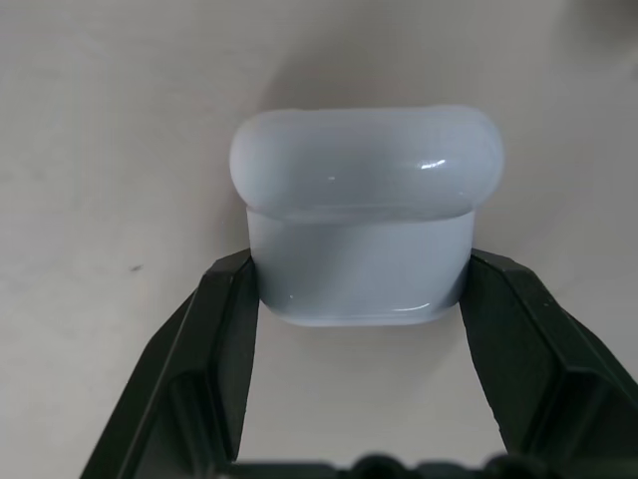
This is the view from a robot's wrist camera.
Comparing how far the closed white case located at x=364, y=214 and the surface at x=113, y=302 are from the camera, the farther is the surface at x=113, y=302.
From the viewpoint of this photo, the surface at x=166, y=196 is 9 centimetres away.
The scene depth at the surface at x=285, y=194 is 7 centimetres.
The surface at x=210, y=121 lies at roughly 9 centimetres from the camera.
The real-world distance between the surface at x=320, y=22 and the closed white case located at x=364, y=214 is approximately 4 centimetres.
The camera is separated from the surface at x=209, y=316 by 7 centimetres.
